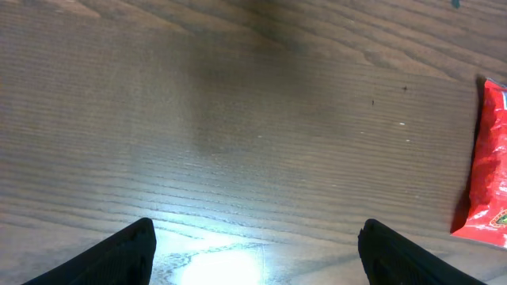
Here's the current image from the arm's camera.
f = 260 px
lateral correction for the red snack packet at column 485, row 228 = Right
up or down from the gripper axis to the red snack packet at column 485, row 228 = Down
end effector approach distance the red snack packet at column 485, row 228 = 13.0 cm
